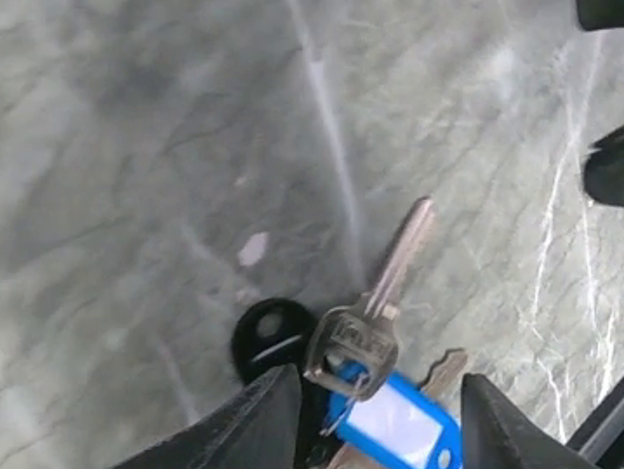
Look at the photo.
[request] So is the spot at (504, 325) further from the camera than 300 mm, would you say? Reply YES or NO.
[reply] NO
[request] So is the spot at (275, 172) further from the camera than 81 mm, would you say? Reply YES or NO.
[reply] YES
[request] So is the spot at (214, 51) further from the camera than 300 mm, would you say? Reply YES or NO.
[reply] NO
